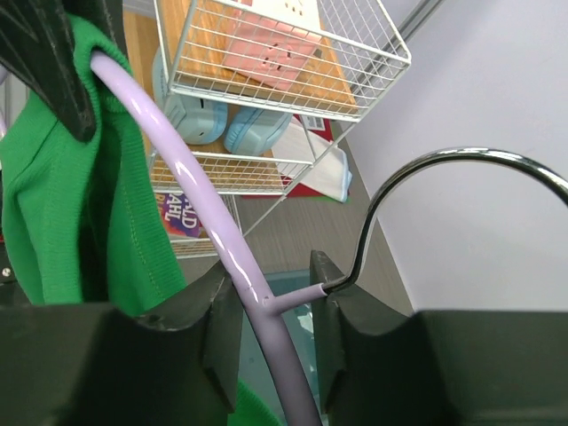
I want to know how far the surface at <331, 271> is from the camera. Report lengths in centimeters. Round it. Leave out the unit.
11
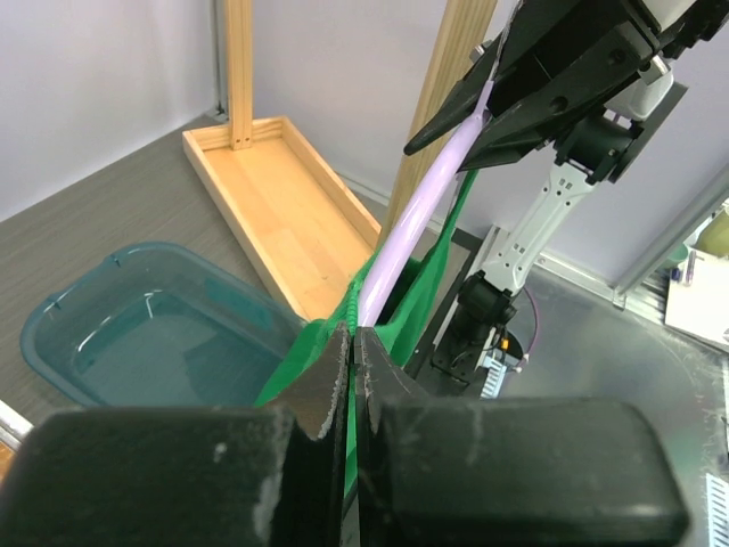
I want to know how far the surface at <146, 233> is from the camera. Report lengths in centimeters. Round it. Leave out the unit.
79
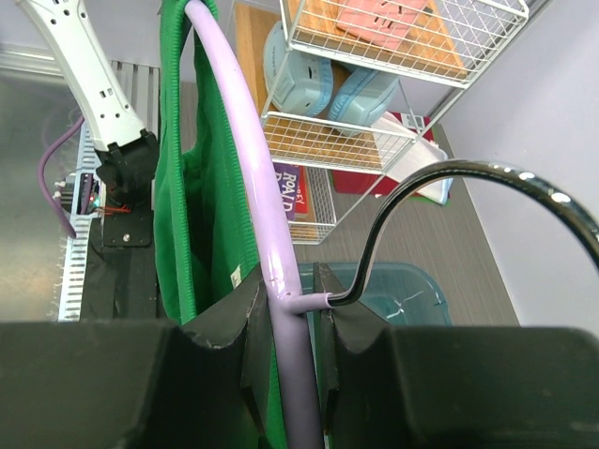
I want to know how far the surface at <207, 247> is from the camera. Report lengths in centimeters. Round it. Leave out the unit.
20
